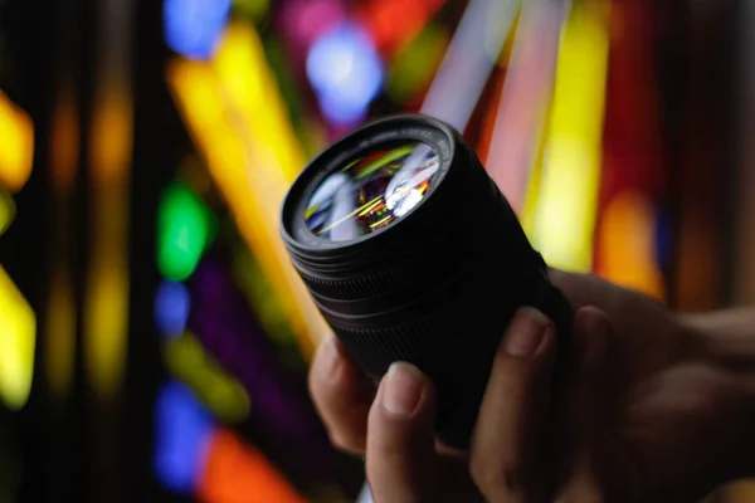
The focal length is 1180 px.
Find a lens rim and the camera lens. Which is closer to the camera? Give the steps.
Lens rim: at (347, 152), depth ≈ 44.0 cm
Camera lens: at (414, 258), depth ≈ 38.2 cm
Comparison: 38.2 < 44.0
Closer: camera lens
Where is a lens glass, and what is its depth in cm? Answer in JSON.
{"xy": [371, 191], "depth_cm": 42.2}
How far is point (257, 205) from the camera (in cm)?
64.3
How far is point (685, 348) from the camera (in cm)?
52.7
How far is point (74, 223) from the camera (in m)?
0.570
